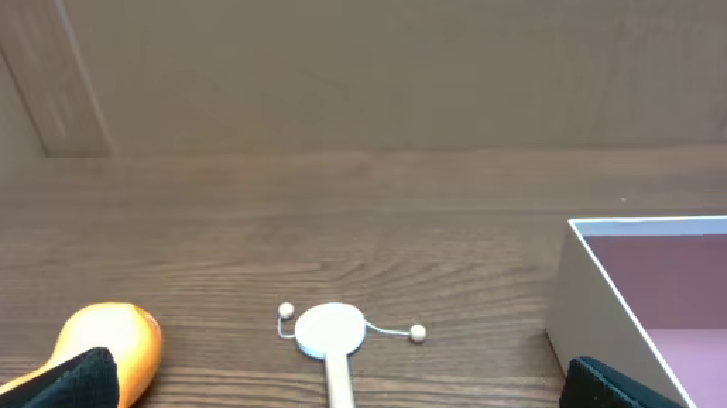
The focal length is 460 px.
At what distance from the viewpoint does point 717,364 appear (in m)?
0.29

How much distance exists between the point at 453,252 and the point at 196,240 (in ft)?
0.81

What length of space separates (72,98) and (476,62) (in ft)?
1.73

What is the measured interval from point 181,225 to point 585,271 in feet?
1.24

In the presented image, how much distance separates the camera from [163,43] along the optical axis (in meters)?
0.55

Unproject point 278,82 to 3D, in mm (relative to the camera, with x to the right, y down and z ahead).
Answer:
(-106, -150, 566)

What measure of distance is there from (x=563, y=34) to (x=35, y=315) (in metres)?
0.58

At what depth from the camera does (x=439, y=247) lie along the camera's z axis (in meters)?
0.42

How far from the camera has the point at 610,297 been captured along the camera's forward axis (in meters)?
0.24

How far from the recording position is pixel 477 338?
12.66 inches

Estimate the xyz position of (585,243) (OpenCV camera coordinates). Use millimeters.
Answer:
(128, 23, 270)

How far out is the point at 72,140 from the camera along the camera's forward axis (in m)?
0.64

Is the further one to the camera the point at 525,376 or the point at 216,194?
the point at 216,194

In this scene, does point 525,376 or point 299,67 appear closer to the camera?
point 525,376

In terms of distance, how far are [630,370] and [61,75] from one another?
0.69 metres

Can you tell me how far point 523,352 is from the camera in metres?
0.31

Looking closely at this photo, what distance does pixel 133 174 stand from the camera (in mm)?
589

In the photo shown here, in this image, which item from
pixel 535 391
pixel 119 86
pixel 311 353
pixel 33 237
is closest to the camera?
pixel 535 391

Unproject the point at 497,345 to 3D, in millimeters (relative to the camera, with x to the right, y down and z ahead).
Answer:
(91, 97, 316)

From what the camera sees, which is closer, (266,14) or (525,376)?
(525,376)

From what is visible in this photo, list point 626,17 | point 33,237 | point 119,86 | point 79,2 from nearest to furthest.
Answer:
point 33,237 < point 626,17 < point 79,2 < point 119,86

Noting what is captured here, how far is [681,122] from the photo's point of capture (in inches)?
21.71
